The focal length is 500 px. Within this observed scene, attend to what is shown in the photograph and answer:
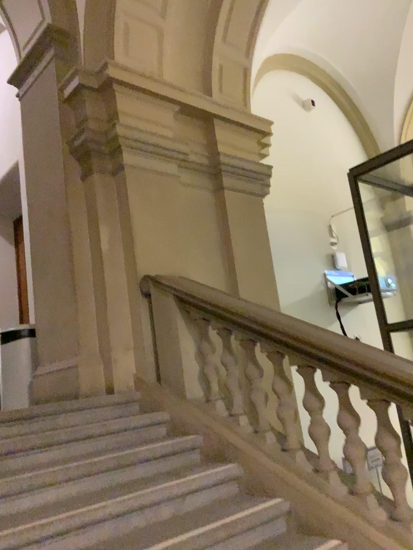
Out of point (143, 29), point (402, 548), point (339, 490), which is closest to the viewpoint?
point (402, 548)

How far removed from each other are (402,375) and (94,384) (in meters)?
2.20

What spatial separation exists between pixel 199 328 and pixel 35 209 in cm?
192

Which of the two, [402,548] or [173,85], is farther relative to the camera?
[173,85]

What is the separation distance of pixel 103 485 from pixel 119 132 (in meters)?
2.64

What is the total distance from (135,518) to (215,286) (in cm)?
244

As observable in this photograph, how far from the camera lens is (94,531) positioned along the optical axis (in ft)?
6.96

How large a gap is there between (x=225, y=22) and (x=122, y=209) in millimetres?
2367

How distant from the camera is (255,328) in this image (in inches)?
111

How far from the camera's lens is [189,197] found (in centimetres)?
439

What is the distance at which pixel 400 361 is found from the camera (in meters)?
2.31

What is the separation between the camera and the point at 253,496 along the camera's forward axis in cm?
270

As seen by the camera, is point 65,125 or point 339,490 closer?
point 339,490

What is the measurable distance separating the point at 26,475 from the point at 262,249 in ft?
9.61

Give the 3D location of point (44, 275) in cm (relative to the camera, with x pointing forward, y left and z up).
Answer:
(414, 135, 0)

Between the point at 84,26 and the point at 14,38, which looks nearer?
the point at 84,26

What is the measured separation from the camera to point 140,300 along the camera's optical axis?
3693mm

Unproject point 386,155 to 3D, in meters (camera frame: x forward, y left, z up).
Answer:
(4.58, -1.65, 1.09)

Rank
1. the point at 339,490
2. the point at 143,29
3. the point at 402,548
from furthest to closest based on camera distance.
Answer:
1. the point at 143,29
2. the point at 339,490
3. the point at 402,548

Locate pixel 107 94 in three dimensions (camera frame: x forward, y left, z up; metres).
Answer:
(4.05, 0.80, 1.47)

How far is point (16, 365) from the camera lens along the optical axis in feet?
14.0

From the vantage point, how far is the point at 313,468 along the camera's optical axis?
2.63 m

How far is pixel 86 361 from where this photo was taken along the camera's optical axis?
362 cm
